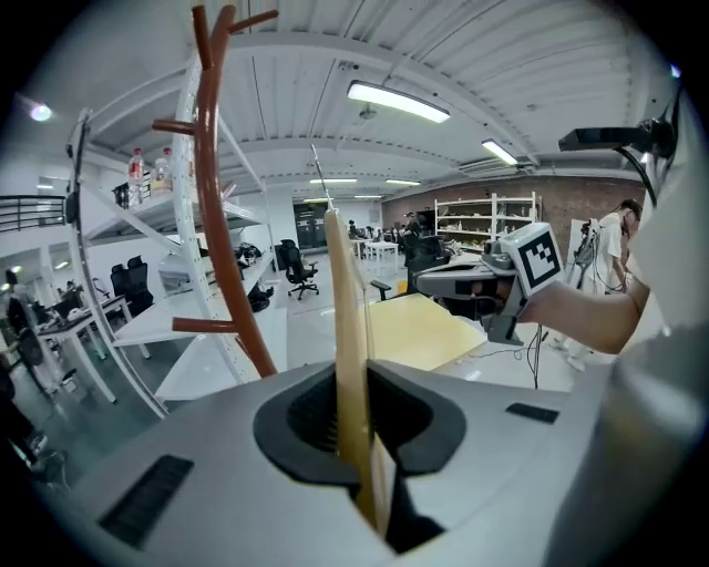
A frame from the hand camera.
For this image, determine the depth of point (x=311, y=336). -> 2.16 m
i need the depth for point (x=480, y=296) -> 0.20 m
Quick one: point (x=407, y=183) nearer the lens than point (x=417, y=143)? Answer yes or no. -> No
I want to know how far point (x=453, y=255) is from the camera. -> 2.12 m
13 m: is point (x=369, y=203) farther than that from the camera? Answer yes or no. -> No
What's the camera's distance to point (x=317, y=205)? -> 5.16 m
